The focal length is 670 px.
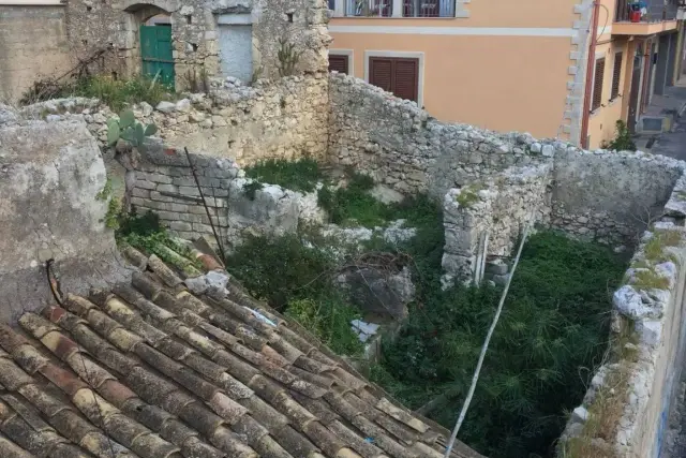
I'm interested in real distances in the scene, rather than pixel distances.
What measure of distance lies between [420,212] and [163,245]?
624 centimetres

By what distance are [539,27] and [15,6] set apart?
11028 mm

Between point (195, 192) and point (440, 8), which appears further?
point (440, 8)

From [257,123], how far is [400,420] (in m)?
7.55

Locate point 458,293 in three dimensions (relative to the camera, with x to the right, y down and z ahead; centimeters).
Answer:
(139, 78, 810)

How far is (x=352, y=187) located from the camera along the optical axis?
11555 millimetres

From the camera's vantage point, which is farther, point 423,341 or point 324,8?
point 324,8

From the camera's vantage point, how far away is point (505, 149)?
1004cm

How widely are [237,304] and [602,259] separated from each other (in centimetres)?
578

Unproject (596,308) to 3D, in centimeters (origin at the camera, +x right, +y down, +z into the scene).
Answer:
(281, 88, 744)

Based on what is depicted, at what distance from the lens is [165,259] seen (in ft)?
16.7

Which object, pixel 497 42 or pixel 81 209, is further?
pixel 497 42

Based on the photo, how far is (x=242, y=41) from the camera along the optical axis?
43.0 feet

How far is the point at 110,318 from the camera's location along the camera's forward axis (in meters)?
4.36

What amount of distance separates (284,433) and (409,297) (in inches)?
180

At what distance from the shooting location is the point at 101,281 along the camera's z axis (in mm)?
4582

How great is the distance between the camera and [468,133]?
1047 centimetres

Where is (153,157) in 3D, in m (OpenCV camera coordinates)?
(-2.21, -0.84, 7.85)

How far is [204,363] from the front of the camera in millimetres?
4062

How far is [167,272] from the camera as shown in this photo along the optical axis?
4.86 metres

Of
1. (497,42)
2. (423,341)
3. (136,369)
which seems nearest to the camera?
(136,369)

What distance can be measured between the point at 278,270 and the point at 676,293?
13.1ft

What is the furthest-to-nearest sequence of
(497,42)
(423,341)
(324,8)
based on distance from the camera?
(497,42) > (324,8) > (423,341)
